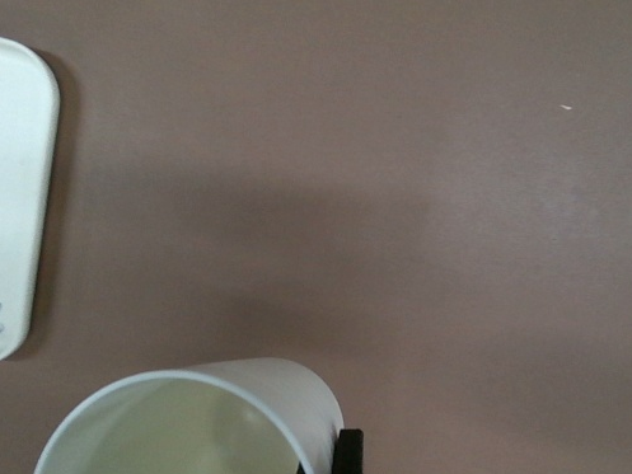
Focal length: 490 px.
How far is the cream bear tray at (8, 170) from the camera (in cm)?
33.0
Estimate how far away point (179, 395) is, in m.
0.184
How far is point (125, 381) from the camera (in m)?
0.138
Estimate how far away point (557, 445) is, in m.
0.338
